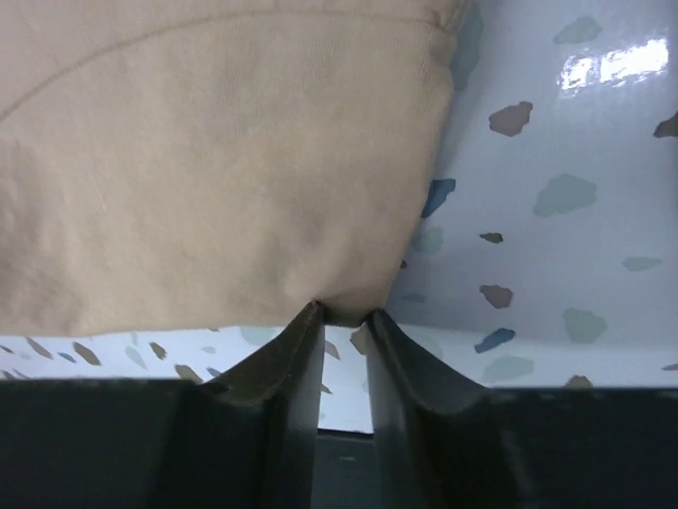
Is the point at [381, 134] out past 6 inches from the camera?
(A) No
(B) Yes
A
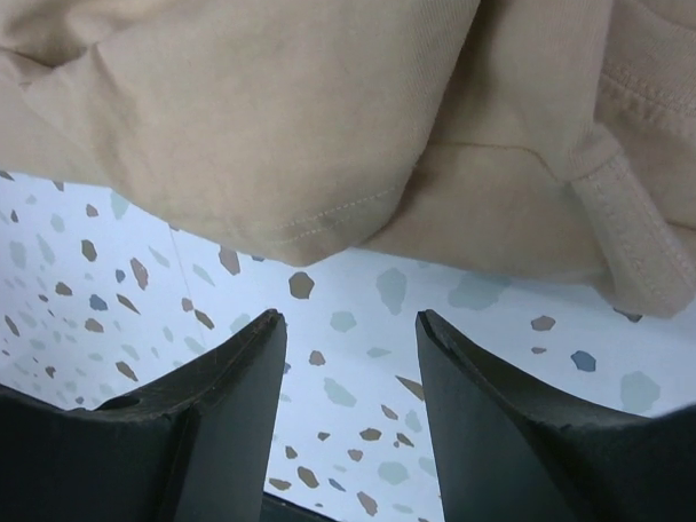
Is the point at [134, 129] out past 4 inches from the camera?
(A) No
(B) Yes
B
